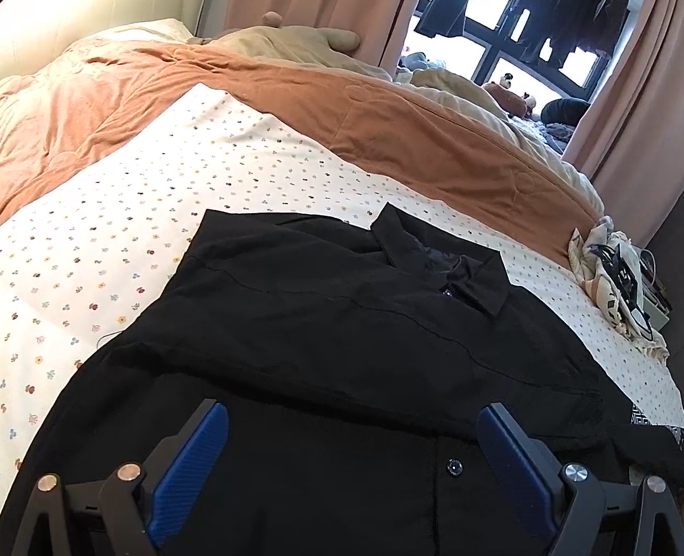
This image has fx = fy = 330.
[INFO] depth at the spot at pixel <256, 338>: 8.4 inches
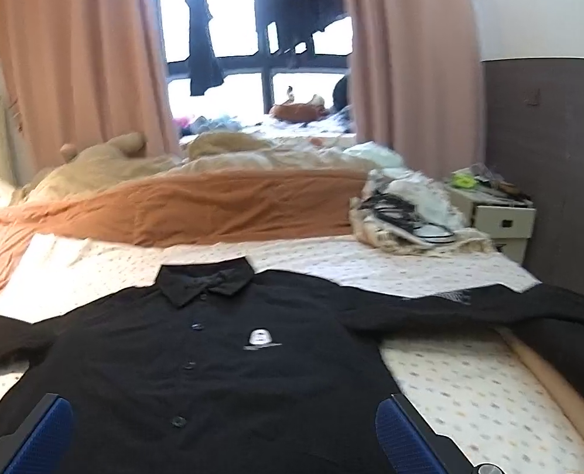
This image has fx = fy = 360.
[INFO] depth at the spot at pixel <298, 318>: 22.3 inches
